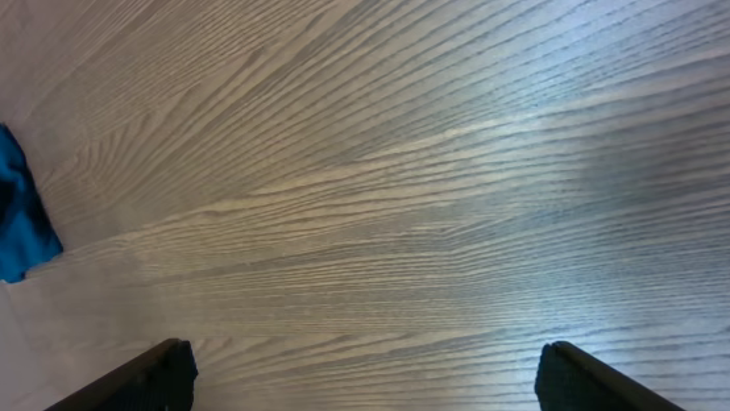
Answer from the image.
[request] What's the z-distance of pixel (298, 245) from the camera (m)? Format: JSON
[reply] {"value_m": 0.426}
[request] From this vantage point, how far off is the clothes at (7, 221) (m)? Format: JSON
[reply] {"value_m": 0.648}
[request] is pixel (716, 129) nearer to camera compared to pixel (287, 67)
Format: JSON
[reply] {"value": true}
